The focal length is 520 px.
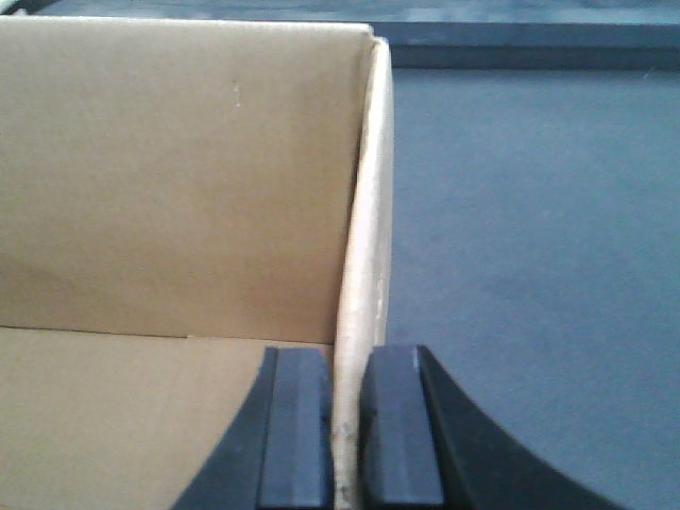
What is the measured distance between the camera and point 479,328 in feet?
1.629

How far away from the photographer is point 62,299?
0.348 meters

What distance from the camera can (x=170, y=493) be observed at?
0.296 m

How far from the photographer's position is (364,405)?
9.5cm

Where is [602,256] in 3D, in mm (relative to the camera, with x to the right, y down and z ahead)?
(283, 20, 562)

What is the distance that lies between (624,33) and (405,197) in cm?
47.3

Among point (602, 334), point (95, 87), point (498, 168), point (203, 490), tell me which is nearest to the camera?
point (203, 490)

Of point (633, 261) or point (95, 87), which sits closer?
point (95, 87)

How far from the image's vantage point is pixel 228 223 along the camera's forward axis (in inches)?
11.12

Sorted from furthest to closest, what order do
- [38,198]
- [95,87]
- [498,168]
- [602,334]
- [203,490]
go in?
[498,168], [602,334], [38,198], [95,87], [203,490]

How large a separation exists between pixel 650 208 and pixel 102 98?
1.994ft

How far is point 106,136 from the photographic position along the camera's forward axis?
0.781 feet

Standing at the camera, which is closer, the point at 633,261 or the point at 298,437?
the point at 298,437

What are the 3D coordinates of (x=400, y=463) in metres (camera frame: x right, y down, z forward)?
(0.009, 0.033, 0.077)

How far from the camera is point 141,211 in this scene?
281 mm

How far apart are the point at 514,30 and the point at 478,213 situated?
14.81 inches

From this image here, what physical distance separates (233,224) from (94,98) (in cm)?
9.3

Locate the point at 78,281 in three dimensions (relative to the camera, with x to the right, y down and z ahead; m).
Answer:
(-0.163, 0.028, 0.333)

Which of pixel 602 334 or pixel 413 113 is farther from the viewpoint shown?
pixel 413 113

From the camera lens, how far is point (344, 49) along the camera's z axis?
19.2cm

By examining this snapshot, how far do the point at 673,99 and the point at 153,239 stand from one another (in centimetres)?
80.1

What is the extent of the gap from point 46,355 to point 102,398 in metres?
0.059

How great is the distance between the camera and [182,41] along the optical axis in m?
0.198
